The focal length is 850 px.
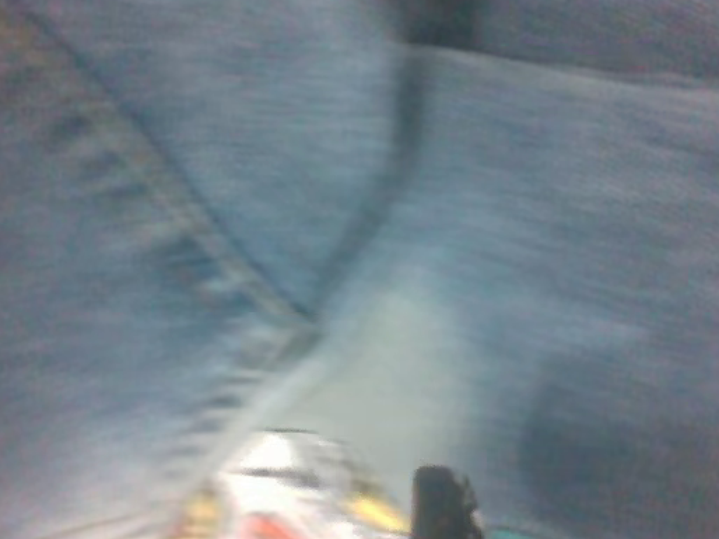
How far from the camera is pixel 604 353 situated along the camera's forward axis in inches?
7.79

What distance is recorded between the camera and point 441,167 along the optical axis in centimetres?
21.0

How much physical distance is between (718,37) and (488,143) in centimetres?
5.2

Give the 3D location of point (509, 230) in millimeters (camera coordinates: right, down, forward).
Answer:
(36, -9, 204)

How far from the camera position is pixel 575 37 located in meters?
0.185

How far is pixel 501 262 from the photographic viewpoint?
20.6 centimetres

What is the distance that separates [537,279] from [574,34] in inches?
2.16

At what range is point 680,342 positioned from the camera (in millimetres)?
190

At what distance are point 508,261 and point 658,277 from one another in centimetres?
3.3

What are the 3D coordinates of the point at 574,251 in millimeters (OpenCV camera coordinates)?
(49, -4, 197)

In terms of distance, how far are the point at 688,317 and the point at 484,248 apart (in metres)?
0.048

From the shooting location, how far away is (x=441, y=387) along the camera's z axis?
21.9cm

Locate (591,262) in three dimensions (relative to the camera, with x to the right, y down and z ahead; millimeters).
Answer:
(52, -2, 196)

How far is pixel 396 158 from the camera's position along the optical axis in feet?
0.705

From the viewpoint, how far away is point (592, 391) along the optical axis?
200mm

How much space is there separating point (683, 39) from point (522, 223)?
2.00 inches

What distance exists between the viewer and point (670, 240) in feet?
0.615

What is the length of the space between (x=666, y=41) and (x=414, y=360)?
95 millimetres
